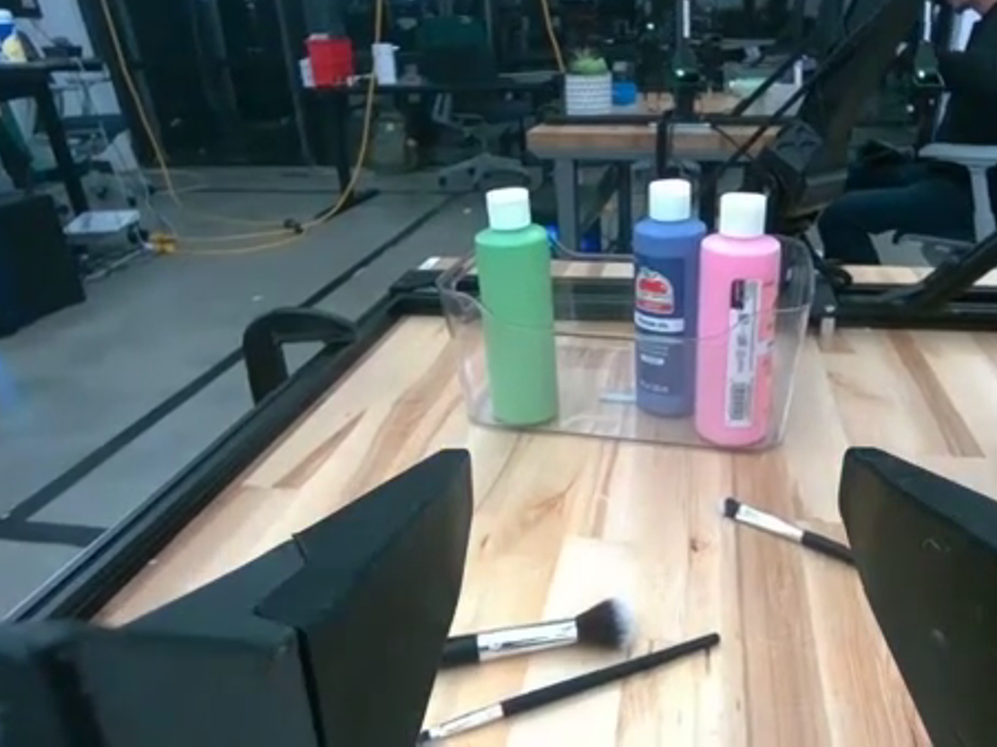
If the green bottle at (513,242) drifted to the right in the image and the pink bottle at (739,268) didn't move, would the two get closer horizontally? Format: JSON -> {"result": "yes"}
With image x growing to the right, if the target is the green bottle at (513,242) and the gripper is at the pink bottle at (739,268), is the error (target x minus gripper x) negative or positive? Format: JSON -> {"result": "negative"}
